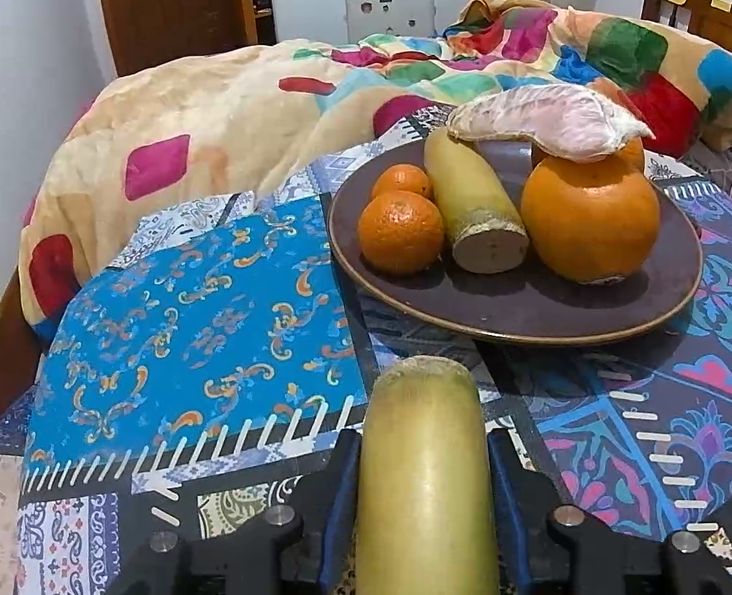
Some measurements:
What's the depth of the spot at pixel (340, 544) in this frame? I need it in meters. 0.074
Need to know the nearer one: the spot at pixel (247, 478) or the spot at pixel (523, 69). spot at pixel (247, 478)
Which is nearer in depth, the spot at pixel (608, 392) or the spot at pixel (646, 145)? spot at pixel (608, 392)
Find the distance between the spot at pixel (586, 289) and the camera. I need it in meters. 0.156
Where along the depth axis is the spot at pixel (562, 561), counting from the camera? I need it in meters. 0.056
